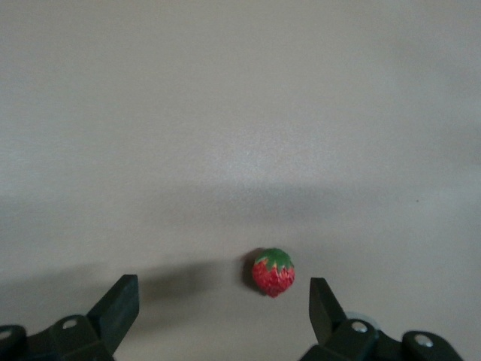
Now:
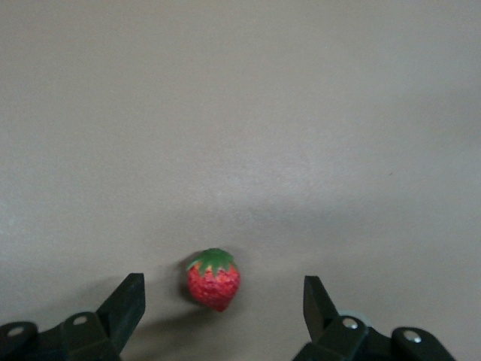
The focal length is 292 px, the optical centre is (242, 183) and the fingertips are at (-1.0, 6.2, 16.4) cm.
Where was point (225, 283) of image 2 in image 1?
[285, 279]
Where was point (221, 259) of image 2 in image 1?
[283, 259]
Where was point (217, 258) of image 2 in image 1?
[281, 258]
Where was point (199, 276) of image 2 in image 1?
[266, 270]
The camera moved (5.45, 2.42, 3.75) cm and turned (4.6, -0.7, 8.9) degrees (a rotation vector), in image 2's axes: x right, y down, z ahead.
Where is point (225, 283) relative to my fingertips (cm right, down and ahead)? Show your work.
Same point in image 1: (285, 279)
Lens distortion: small
With the camera's turn undone = (285, 279) rotated by (-4.6, 0.7, -8.9) degrees = (307, 297)
Disparity in x = 307 - 225 = 82 px
Pixels from centre = 307 - 242 = 65 px
Depth = (focal length * move right - pixels from centre * move ahead) / disparity = (292 * 5.45 - 65 * 3.75) / 82 = (1591.4 - 243.75) / 82 = 1347.65 / 82 = 16.4 cm
Right of the camera = (x - centre x) * depth / focal length = (225 - 242) * 16.4 / 292 = -1.0 cm
Down from the camera = (y - centre y) * depth / focal length = (283 - 183) * 16.4 / 292 = 5.6 cm
From the fingertips = (right, down, depth) - fingertips = (-1.0, 5.6, 16.4) - (-1.0, 6.2, 16.4) = (0.0, -0.6, 0.0) cm
Between the fingers? yes
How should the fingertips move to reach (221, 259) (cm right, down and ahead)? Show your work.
Same point in image 1: (283, 259)
Lens distortion: small
With the camera's turn undone = (283, 259) rotated by (-4.6, 0.7, -8.9) degrees = (301, 277)
Disparity in x = 301 - 221 = 80 px
Pixels from centre = 301 - 242 = 59 px
Depth = (focal length * move right - pixels from centre * move ahead) / disparity = (292 * 5.45 - 59 * 3.75) / 80 = (1591.4 - 221.25) / 80 = 1370.15 / 80 = 17.1 cm
Right of the camera = (x - centre x) * depth / focal length = (221 - 242) * 17.1 / 292 = -1.2 cm
Down from the camera = (y - centre y) * depth / focal length = (259 - 183) * 17.1 / 292 = 4.5 cm
From the fingertips = (right, down, depth) - fingertips = (-1.2, 4.5, 17.1) - (-1.0, 6.2, 16.4) = (-0.2, -1.7, 0.7) cm
Between the fingers? maybe
